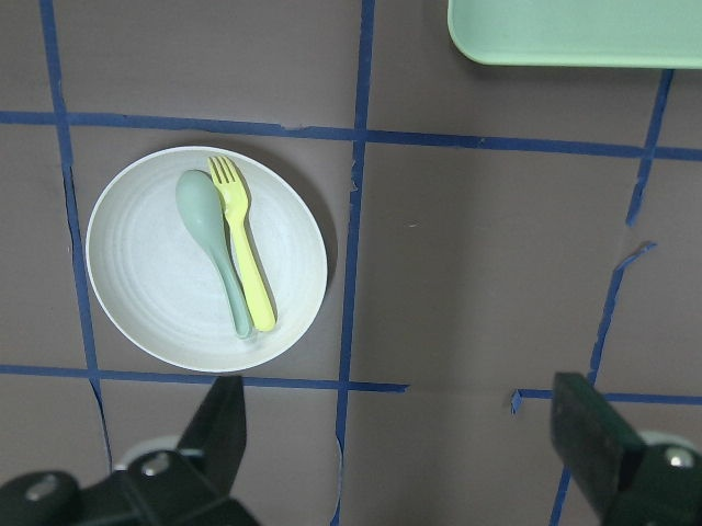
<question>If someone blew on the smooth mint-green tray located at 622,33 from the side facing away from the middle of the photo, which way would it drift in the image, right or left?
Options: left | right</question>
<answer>left</answer>
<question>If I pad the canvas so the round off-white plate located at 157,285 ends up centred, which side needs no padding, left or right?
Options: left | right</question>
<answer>right</answer>
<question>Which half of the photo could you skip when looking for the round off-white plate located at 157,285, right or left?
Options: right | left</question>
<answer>right</answer>
